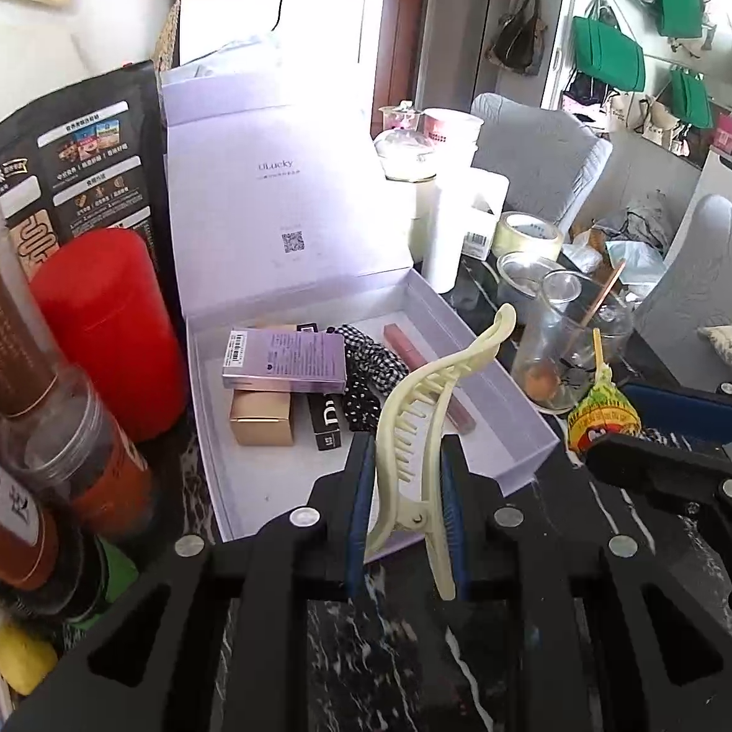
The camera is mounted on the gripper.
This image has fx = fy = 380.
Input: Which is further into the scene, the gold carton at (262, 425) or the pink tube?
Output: the pink tube
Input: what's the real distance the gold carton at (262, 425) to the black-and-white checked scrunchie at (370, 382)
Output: 105 mm
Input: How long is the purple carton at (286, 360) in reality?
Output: 91 mm
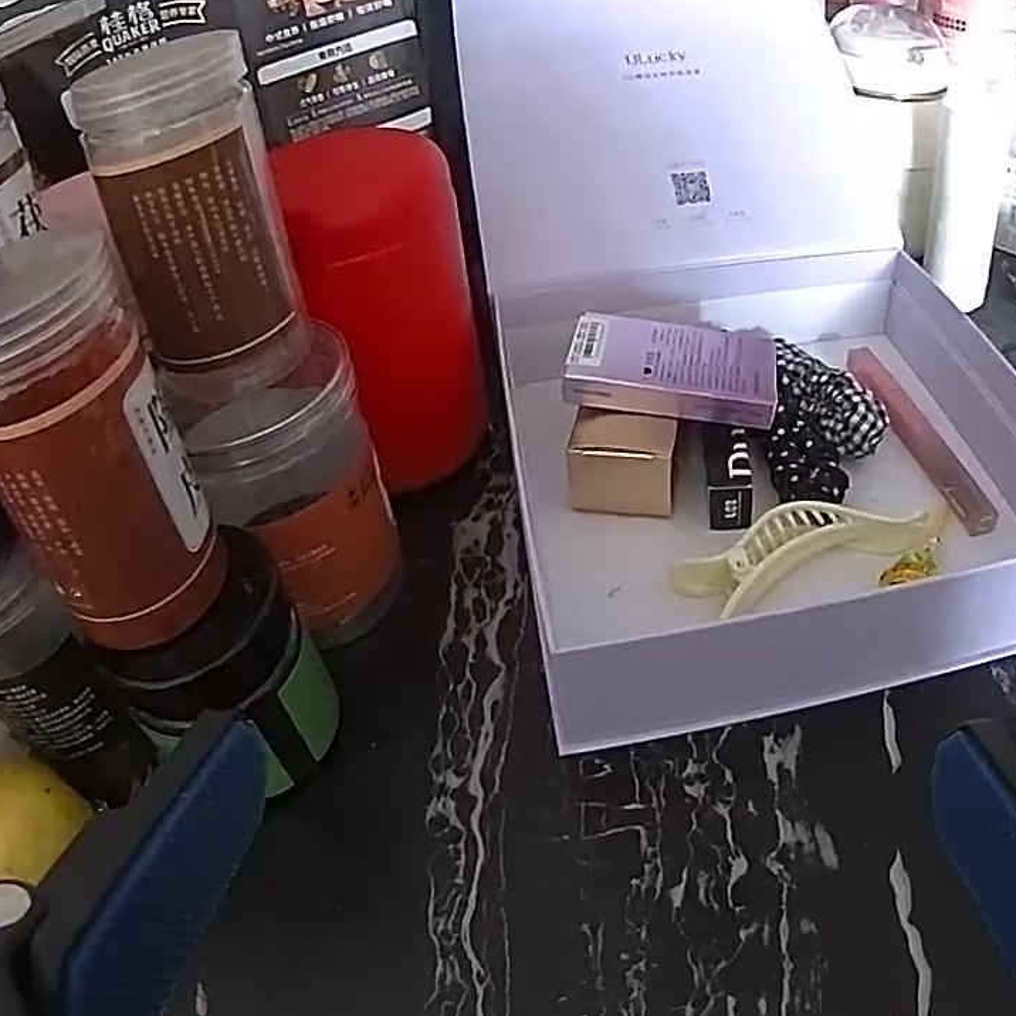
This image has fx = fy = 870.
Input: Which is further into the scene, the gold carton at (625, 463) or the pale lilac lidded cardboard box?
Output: the gold carton
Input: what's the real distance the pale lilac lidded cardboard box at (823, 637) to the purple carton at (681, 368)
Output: 140 mm
